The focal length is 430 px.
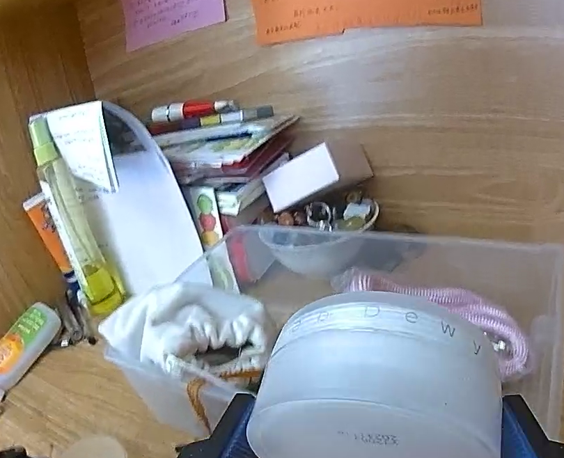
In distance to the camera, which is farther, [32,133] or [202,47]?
[202,47]

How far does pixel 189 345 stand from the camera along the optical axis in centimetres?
21.4

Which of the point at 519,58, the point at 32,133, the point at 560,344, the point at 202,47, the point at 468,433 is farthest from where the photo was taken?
the point at 202,47

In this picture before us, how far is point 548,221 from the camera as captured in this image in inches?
13.32

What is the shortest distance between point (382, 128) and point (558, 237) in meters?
0.194

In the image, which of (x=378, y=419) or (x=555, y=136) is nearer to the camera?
(x=378, y=419)

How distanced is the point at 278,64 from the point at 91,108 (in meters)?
0.186

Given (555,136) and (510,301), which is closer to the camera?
(510,301)

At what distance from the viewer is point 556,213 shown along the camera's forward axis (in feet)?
1.086

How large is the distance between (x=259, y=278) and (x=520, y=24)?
0.318 meters

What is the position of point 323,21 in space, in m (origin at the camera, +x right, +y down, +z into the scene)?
(0.028, -0.190, 0.360)

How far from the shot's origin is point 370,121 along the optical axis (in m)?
0.384

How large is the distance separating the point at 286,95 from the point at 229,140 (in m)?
0.085

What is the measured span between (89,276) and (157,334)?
24.9 centimetres

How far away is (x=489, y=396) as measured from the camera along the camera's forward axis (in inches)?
3.20

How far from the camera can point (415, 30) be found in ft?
1.071

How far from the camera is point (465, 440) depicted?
7.4 cm

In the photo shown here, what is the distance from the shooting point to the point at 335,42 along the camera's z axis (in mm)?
366

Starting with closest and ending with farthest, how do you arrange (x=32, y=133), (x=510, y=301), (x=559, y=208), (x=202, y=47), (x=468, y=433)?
(x=468, y=433) → (x=510, y=301) → (x=559, y=208) → (x=32, y=133) → (x=202, y=47)

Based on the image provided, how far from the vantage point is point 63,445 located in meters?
0.282

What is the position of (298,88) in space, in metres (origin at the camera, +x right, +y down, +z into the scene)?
(0.011, -0.137, 0.405)

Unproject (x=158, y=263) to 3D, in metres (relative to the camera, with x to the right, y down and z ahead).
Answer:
(-0.125, 0.031, 0.421)

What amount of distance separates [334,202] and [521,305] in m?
0.184
